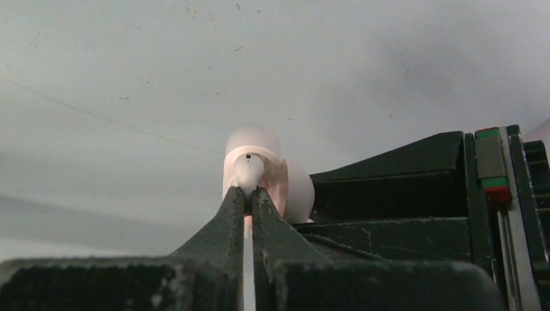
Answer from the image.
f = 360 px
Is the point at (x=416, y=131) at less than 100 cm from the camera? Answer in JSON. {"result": true}
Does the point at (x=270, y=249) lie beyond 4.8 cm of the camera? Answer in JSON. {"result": true}
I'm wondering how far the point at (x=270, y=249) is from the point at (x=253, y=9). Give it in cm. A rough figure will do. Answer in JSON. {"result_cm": 25}
